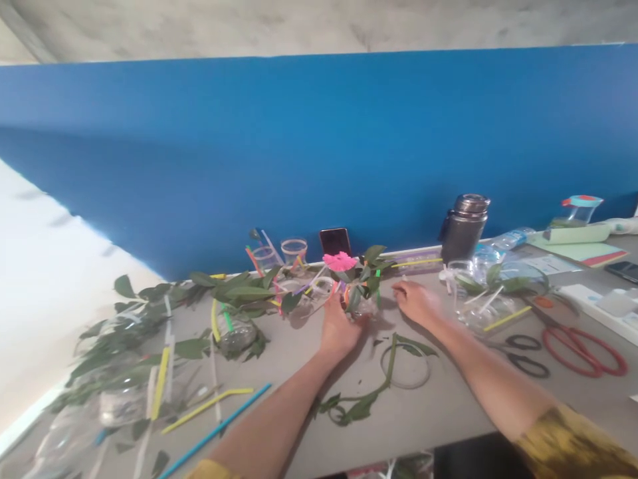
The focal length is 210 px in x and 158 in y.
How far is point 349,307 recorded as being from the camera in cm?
30.0

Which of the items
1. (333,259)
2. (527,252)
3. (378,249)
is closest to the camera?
(333,259)

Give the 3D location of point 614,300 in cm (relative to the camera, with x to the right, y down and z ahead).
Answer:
(55.5, 15.5, 30.0)

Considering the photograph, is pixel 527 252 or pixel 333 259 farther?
pixel 527 252

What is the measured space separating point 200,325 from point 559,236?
103.1cm

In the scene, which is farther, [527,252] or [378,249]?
[527,252]

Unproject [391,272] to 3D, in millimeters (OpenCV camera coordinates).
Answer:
(206, 123, 566)

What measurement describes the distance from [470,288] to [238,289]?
1.733ft

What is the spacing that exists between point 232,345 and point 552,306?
67.0cm

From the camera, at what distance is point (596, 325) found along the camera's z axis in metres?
0.315

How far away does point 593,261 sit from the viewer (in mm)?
452

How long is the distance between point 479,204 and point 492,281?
9.80 inches

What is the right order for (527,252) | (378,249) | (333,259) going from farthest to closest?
(527,252) > (378,249) > (333,259)

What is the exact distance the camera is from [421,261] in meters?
0.524

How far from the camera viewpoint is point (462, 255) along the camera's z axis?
0.492m

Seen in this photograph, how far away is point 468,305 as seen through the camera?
36.4 centimetres

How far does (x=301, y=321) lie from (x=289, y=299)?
0.076 meters

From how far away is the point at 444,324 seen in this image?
1.093ft

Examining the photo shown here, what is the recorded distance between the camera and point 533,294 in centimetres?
40.2

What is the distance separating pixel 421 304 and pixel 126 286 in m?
0.681

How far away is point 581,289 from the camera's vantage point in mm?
367

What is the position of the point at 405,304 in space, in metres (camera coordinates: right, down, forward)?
(0.169, 0.169, 0.387)
